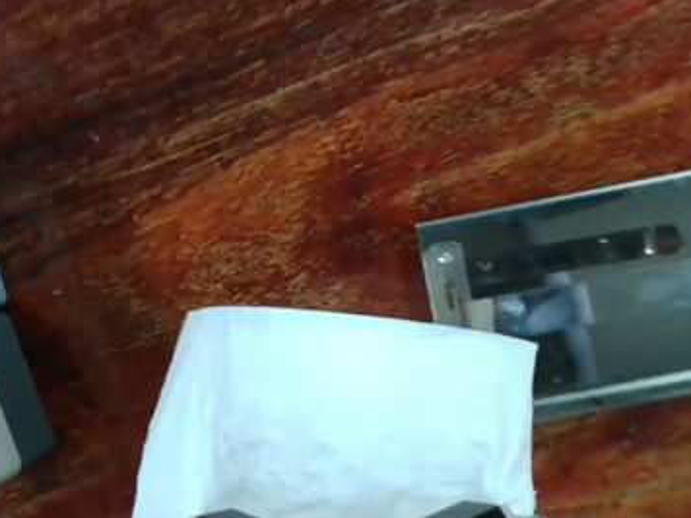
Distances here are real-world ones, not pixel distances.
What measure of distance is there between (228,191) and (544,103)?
15.8 centimetres

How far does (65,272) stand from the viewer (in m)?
0.43

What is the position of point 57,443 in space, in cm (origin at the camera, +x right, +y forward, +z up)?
(-14.3, 43.3, -9.1)

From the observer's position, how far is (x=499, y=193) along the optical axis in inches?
16.62

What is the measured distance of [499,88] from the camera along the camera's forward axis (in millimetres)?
422

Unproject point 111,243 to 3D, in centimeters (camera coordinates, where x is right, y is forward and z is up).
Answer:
(-11.4, 43.1, 0.7)

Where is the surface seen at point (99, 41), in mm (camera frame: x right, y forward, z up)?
(-118, 430, 105)

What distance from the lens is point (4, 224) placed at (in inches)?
17.06

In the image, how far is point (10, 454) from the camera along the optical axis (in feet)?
1.26

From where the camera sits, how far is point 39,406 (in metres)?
0.43

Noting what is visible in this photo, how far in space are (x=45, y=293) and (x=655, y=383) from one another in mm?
298

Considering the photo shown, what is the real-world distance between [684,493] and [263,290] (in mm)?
226

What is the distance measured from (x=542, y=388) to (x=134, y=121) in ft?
0.77

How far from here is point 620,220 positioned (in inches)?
16.34

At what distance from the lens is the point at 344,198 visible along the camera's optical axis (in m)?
0.43

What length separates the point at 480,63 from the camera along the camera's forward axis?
1.385 ft

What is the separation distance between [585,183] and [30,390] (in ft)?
0.94

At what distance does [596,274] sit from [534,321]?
0.04 meters
